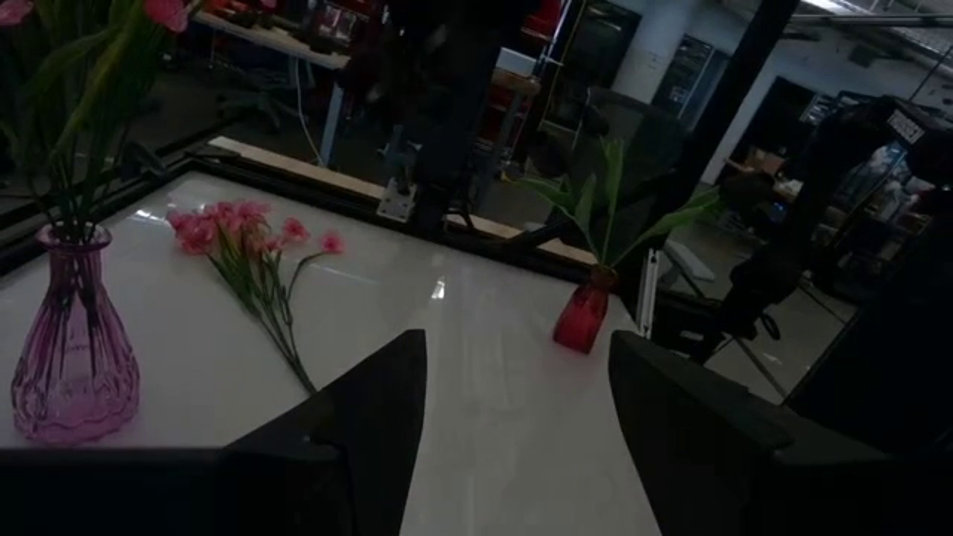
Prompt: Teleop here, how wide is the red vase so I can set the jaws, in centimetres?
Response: 4.9

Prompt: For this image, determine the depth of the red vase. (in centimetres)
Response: 62.0

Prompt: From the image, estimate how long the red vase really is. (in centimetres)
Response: 11.6

